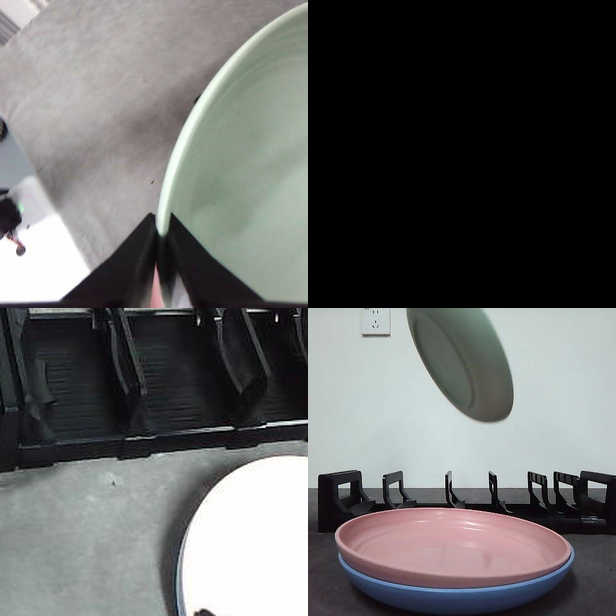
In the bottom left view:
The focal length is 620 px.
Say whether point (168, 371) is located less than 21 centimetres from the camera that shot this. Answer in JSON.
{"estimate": false}
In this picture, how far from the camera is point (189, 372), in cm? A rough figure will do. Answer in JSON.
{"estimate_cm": 47}
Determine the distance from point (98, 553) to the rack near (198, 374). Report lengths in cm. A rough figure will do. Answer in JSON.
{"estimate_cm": 16}
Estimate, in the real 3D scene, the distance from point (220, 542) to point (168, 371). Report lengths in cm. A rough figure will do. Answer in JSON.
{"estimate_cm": 13}
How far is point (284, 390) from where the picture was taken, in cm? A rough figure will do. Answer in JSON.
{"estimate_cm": 49}
